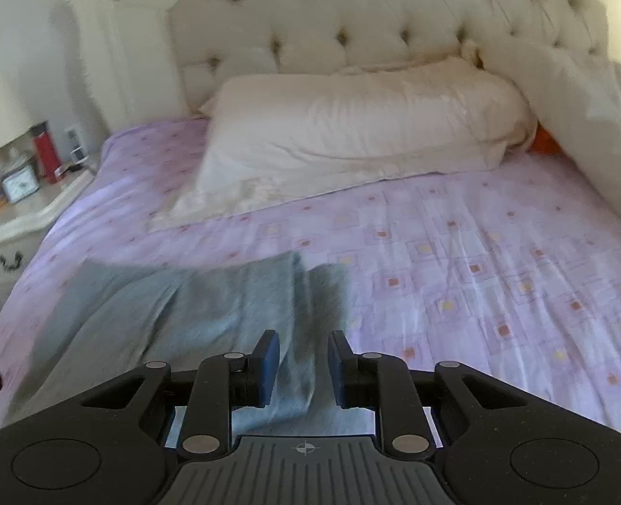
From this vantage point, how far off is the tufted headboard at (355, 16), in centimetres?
74.8 centimetres.

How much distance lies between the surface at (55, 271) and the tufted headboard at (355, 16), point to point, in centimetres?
83.6 centimetres.

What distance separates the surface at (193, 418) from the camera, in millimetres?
64 millimetres.

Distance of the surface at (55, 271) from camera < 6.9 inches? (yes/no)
No.

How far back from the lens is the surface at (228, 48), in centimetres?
79.8 centimetres.

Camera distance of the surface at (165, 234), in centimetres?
44.7 centimetres.

